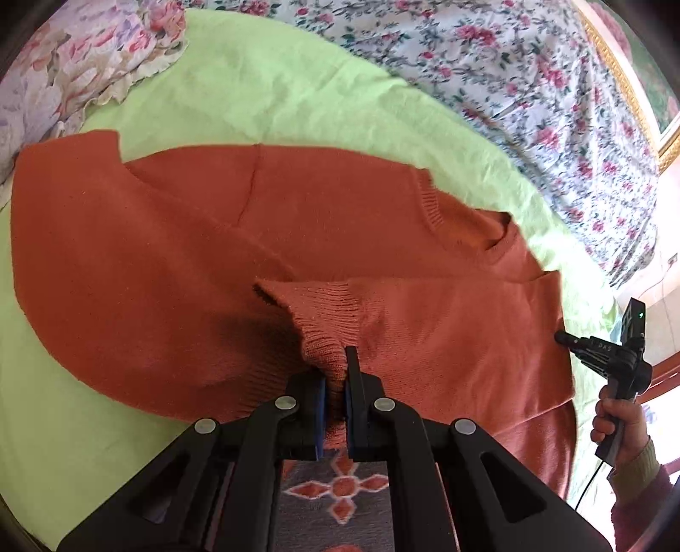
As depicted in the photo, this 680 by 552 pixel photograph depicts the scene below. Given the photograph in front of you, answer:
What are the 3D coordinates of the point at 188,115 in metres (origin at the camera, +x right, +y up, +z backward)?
(-0.139, 0.159, -0.181)

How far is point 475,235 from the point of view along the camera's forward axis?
0.905 feet

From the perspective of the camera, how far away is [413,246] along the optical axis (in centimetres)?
22.4

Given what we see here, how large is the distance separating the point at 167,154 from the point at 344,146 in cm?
16.7

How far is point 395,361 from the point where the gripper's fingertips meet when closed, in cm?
4.8

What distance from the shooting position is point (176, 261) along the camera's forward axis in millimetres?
125

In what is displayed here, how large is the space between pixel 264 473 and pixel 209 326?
3.46 inches

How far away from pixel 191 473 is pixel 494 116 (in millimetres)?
406

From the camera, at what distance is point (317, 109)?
0.228 metres

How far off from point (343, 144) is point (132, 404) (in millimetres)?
273

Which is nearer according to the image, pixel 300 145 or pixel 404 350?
pixel 404 350

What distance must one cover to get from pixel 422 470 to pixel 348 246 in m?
0.162

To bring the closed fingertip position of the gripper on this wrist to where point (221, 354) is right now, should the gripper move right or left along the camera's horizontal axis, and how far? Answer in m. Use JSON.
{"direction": "left", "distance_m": 0.055}

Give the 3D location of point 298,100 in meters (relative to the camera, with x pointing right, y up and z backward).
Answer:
(-0.037, 0.188, -0.220)

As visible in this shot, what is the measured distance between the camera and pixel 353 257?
192mm

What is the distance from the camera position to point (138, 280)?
11.3 centimetres

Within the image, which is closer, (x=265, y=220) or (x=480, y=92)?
(x=265, y=220)

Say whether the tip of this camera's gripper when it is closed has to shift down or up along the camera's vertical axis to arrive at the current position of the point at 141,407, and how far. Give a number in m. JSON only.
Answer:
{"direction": "down", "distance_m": 0.029}

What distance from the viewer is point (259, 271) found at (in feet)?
0.479

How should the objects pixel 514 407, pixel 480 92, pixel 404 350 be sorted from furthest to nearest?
pixel 480 92, pixel 514 407, pixel 404 350

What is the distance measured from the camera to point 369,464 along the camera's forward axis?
0.137 meters

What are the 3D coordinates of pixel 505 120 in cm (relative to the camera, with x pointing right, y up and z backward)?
(22.2, 21.2, -23.6)

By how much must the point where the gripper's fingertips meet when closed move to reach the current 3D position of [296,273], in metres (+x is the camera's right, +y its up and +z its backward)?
(-0.024, 0.041, -0.034)

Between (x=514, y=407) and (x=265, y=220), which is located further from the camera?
(x=514, y=407)

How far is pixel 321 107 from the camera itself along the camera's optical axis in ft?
0.753

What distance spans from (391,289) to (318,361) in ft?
0.295

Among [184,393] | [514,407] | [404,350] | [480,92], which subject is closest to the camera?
[184,393]
